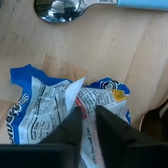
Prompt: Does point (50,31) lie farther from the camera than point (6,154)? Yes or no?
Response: yes

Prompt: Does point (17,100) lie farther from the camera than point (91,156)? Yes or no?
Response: yes

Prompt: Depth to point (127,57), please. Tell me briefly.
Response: 0.161 m or so.

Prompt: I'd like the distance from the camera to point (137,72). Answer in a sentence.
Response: I'd estimate 0.169 m.

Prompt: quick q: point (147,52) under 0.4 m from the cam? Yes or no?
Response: yes

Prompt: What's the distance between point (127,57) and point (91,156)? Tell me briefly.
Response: About 0.104 m, straight-line.

